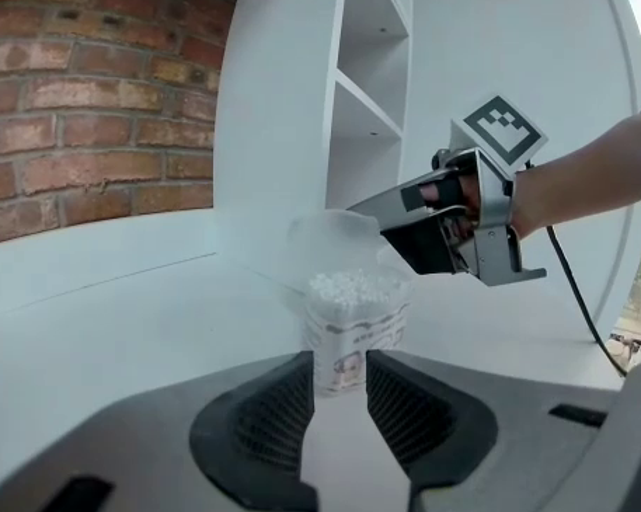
Query: As seen in the photo, which lies farther from the camera: the spot at pixel column 265, row 79 or the spot at pixel column 500, row 149?
Result: spot at pixel column 265, row 79
Query: The spot at pixel column 199, row 128 and the spot at pixel column 488, row 157: which one is nearer to the camera?
Result: spot at pixel column 488, row 157
Query: Seen from the camera, which is farther off, the spot at pixel column 375, row 227 or the spot at pixel column 408, row 434?
Result: spot at pixel column 375, row 227
